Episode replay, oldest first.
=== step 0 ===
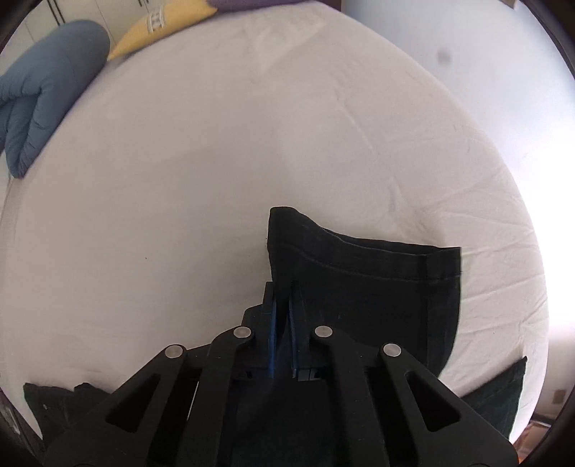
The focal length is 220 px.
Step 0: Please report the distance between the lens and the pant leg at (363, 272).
It's about 15.0 centimetres away.
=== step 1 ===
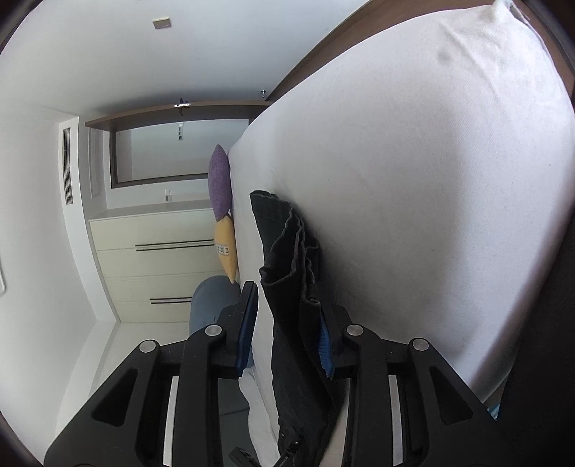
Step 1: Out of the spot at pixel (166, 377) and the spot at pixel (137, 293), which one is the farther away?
I think the spot at pixel (137, 293).
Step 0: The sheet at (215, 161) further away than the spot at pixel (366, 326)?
Yep
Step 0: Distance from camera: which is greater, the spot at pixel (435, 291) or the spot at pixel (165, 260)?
The spot at pixel (165, 260) is further away.
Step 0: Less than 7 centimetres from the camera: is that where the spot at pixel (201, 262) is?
Nope
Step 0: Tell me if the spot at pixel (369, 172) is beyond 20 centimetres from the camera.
Nope
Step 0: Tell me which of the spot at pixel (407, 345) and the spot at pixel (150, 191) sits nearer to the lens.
I'd say the spot at pixel (407, 345).
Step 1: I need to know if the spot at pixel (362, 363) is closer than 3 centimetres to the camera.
Nope
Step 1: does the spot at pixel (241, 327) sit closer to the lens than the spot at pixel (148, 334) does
Yep
